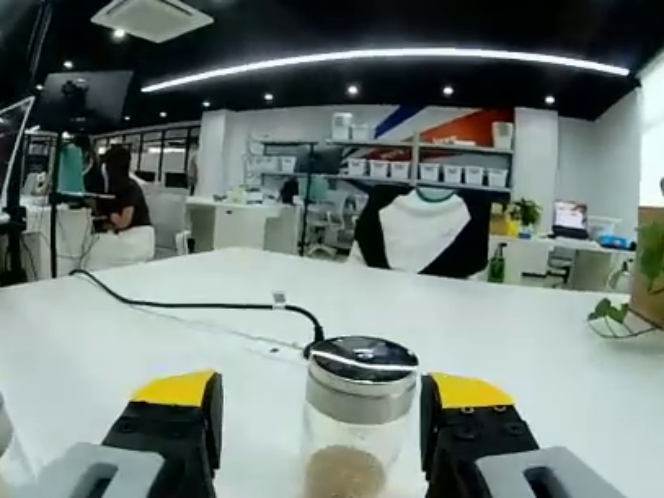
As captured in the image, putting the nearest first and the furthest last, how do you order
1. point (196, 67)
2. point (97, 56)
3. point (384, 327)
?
point (384, 327)
point (97, 56)
point (196, 67)

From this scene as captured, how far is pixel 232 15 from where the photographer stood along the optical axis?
9.592 ft

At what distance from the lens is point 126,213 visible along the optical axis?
6.246 ft

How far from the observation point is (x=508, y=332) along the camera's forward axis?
508 millimetres

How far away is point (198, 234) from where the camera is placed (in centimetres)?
346.3

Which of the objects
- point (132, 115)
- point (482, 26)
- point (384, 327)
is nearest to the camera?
point (384, 327)

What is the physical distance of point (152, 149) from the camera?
5.094 meters

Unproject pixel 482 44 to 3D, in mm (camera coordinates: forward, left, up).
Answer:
(3245, -1793, 2347)

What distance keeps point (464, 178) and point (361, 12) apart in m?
2.548

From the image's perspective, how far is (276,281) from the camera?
74.0cm

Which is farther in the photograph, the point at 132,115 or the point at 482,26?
the point at 132,115

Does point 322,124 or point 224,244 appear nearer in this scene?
point 224,244

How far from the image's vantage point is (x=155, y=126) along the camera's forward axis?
5075mm

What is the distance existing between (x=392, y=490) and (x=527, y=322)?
0.476 metres

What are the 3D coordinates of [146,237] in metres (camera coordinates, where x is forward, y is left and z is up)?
(2.003, 1.201, 0.057)

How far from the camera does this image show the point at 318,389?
14.8cm

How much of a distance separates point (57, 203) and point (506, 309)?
2.003 meters

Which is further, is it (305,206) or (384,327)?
(305,206)

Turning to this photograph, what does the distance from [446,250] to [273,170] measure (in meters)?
4.884

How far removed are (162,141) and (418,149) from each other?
411.3cm

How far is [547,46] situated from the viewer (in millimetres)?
2859

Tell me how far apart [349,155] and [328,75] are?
1.279 m

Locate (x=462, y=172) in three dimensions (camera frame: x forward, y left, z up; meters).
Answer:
(4.382, -1.786, 1.020)
